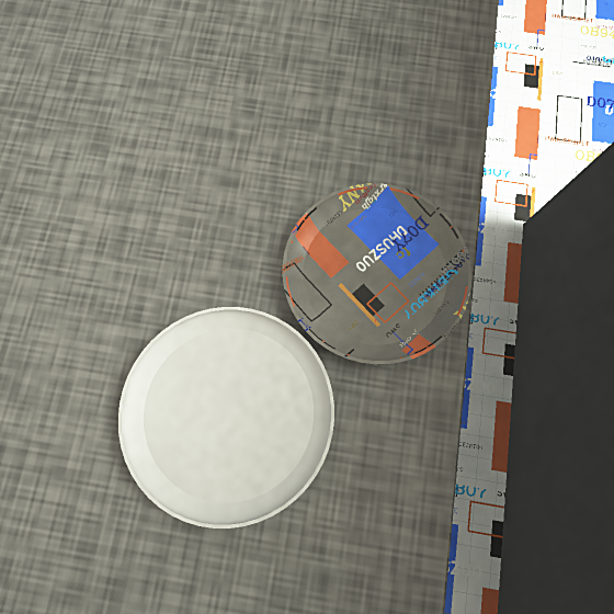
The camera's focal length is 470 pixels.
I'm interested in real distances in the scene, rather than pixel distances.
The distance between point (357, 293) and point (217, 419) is 165 mm.
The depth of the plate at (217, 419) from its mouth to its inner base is 11 mm.
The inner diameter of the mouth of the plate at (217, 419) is 174 mm.
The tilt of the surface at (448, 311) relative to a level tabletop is 36°.
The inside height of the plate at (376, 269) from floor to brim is 12 mm.
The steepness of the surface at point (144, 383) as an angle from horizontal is 23°.
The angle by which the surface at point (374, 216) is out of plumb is 90°.
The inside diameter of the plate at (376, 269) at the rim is 162 mm.
